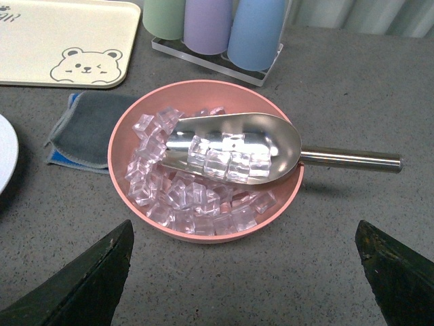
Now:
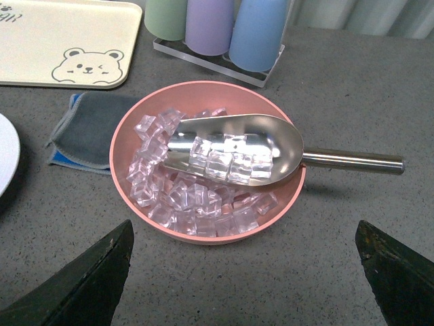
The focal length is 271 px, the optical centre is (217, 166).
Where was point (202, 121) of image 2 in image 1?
[200, 120]
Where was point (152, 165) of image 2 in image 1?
[150, 164]
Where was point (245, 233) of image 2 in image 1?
[243, 232]
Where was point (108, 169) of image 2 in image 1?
[106, 168]
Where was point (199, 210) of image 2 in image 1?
[198, 209]
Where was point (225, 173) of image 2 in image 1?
[223, 172]
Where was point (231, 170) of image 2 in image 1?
[229, 169]
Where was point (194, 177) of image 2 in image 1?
[193, 176]
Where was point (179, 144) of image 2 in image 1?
[177, 143]
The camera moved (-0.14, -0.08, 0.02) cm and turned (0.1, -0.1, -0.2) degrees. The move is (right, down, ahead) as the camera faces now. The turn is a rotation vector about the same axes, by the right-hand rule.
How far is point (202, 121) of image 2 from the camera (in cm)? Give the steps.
Match in image 1: (200, 120)
Lens distortion: small
With the camera's turn undone = (200, 120) rotated by (-0.1, 0.1, 0.2) degrees = (201, 120)
Disparity in x = 201 - 202 = -1 px, too small to triangulate
Depth by eye ~ 30.3 cm
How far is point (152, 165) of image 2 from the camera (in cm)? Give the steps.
Match in image 1: (150, 164)
Lens distortion: small
With the camera's turn undone = (150, 164) rotated by (-0.1, 0.1, 0.2) degrees = (151, 164)
Disparity in x = 151 - 152 = -1 px, too small to triangulate
Depth by eye ~ 29.4 cm
